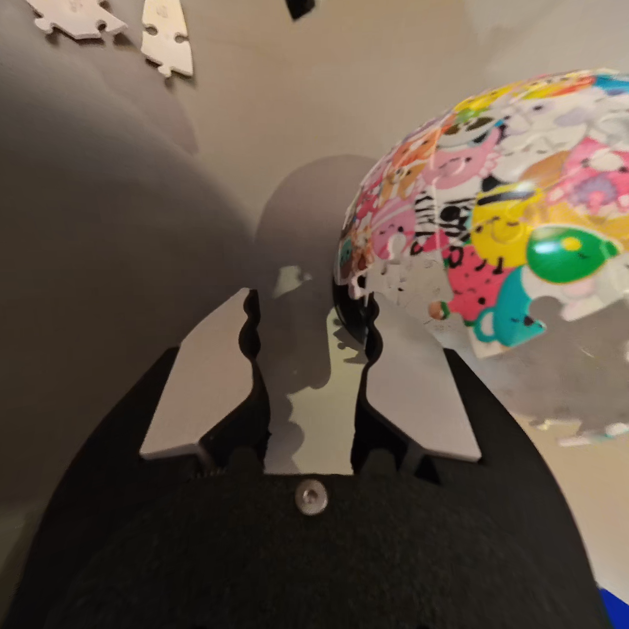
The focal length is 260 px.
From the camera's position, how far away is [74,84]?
133 mm

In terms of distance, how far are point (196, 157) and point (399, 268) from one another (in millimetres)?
138

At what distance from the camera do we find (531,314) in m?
0.06

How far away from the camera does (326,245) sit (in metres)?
0.17

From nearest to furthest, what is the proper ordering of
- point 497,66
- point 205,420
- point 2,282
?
point 205,420
point 2,282
point 497,66

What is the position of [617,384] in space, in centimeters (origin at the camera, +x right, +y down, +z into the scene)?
(7.0, 1.6, 6.1)

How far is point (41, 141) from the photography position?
0.428 feet

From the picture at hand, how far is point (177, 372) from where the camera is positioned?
7.9 cm

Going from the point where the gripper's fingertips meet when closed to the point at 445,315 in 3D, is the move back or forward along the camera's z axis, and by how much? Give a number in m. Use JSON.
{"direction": "back", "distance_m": 0.074}

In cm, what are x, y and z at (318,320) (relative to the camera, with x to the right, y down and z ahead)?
(0.2, 0.4, 16.9)

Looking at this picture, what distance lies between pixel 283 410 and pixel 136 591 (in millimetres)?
129

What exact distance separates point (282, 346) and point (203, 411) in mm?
96

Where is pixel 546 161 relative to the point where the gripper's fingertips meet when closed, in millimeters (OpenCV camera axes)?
(50, -22, -86)

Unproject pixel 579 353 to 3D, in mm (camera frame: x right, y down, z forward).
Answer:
(60, 9, 60)

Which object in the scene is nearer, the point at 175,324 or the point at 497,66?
the point at 175,324

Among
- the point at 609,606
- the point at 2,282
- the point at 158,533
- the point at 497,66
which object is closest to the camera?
the point at 158,533

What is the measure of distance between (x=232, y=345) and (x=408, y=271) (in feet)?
0.20

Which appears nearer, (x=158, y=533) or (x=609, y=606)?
(x=158, y=533)

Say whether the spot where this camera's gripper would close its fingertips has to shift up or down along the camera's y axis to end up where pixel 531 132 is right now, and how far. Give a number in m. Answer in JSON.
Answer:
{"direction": "up", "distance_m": 0.031}

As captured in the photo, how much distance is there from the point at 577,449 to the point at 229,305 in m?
0.31

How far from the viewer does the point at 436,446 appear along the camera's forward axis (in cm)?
6.2

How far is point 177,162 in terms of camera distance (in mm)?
146

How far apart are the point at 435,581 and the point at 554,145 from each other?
85 mm

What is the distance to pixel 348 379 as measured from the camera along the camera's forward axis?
17.5 cm

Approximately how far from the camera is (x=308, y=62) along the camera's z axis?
161 mm

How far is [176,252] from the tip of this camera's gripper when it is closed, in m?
0.08

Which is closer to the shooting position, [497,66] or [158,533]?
[158,533]
